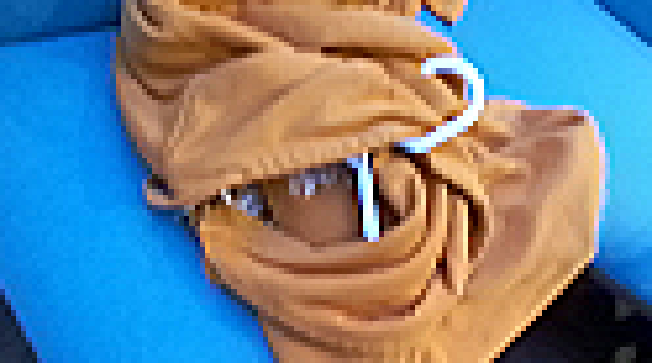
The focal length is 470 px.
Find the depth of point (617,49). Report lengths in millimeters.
About 819 millimeters from the camera.

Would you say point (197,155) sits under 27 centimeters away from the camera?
no

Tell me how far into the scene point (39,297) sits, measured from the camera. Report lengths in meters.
Close to 0.349 meters.

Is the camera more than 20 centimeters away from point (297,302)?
yes

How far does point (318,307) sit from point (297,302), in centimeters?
They're about 1.7 centimeters apart.

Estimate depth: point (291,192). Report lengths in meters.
Approximately 0.392 meters.

